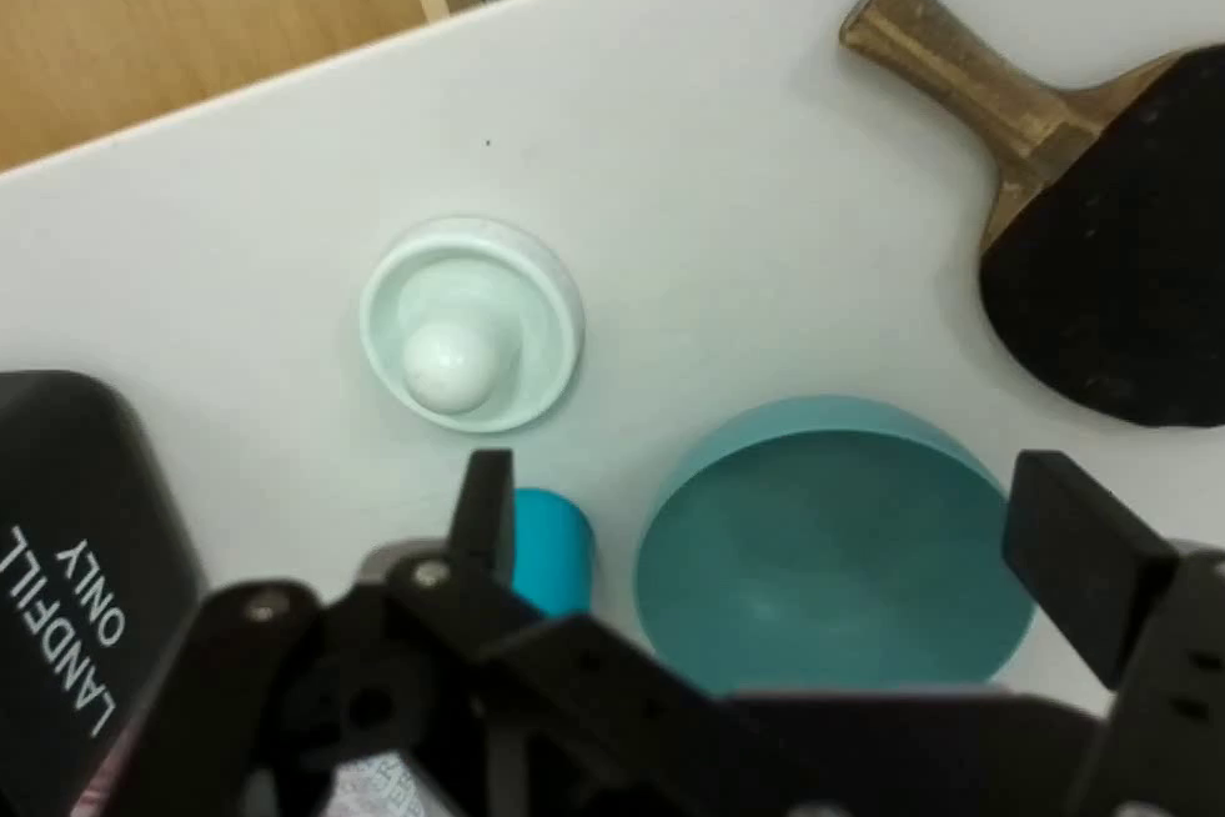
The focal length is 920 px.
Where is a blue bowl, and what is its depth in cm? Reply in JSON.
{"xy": [828, 540], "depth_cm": 46.5}
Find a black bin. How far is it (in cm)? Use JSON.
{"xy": [43, 516], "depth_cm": 41.5}
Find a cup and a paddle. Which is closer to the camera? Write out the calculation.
Cup: pixel (551, 540), depth ≈ 44.4 cm
Paddle: pixel (1168, 242), depth ≈ 36.3 cm
Comparison: 36.3 < 44.4
Closer to the camera: paddle
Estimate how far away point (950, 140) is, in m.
0.37
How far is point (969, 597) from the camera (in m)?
0.42
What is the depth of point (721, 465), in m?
0.45
